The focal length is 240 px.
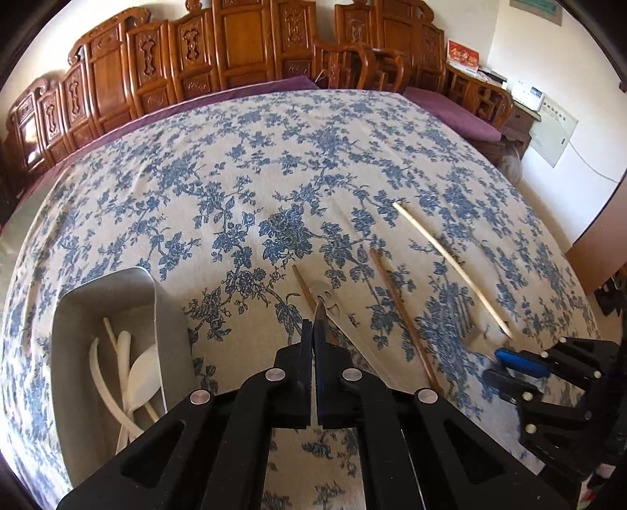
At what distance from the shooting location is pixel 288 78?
0.90 meters

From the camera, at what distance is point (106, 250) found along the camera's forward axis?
0.685 ft

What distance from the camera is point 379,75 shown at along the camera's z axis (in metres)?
0.65

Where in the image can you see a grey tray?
[78, 353]

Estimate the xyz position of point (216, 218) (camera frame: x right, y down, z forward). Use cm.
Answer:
(-10.1, -5.1, 23.4)

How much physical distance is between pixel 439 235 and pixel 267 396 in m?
0.23

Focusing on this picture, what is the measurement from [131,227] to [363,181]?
290 mm

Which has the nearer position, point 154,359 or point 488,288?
point 154,359

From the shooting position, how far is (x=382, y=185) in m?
0.27

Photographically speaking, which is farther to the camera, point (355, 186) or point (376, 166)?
point (376, 166)

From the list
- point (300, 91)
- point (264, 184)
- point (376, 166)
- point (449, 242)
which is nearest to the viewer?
point (449, 242)

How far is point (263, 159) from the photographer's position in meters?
0.30

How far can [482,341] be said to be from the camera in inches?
6.70

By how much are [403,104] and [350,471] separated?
0.69 meters

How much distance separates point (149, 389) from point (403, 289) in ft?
0.72

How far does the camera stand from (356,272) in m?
0.20

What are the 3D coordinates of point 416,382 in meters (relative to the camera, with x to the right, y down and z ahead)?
(0.077, 0.086, 0.154)

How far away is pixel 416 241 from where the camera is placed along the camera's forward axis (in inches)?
8.94
